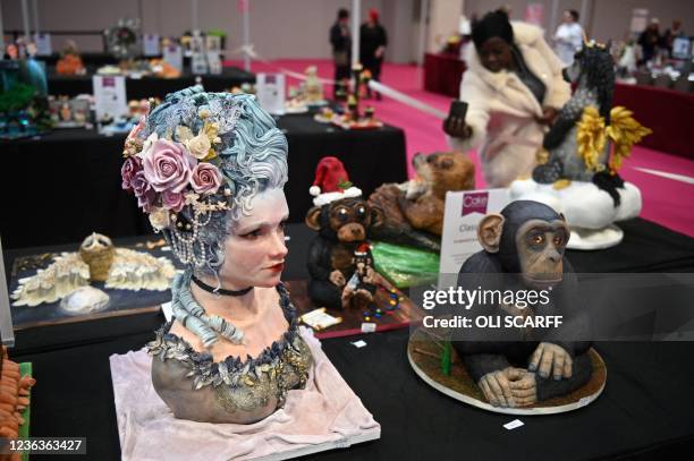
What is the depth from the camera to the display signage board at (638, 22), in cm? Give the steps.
Edge pixels: (638, 8), (638, 33)
Real size parallel to the image plane ≈ 31.3 cm
Size in the image = 33 - 8 = 25 px
Focal length ≈ 650 px
Distance = focal length × real size / size in the image = 650 × 31.3 / 25 = 813.8 cm
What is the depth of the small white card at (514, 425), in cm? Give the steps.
Edge pixels: (504, 428), (522, 421)
Real size parallel to the image plane ≈ 4.3 cm
Size in the image = √((522 - 504)² + (428 - 421)²) = 19 px
Distance = focal length × real size / size in the image = 650 × 4.3 / 19 = 147.1 cm
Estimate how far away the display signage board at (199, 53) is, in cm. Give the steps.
Edge pixels: (198, 31), (199, 75)
Real size parallel to the image plane ≈ 37.2 cm
Size in the image = √((199 - 198)² + (75 - 31)²) = 44 px
Distance = focal length × real size / size in the image = 650 × 37.2 / 44 = 549.5 cm
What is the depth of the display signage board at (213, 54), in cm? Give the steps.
Edge pixels: (212, 35), (214, 74)
Real size parallel to the image plane ≈ 33.7 cm
Size in the image = √((214 - 212)² + (74 - 35)²) = 39 px
Distance = focal length × real size / size in the image = 650 × 33.7 / 39 = 561.7 cm
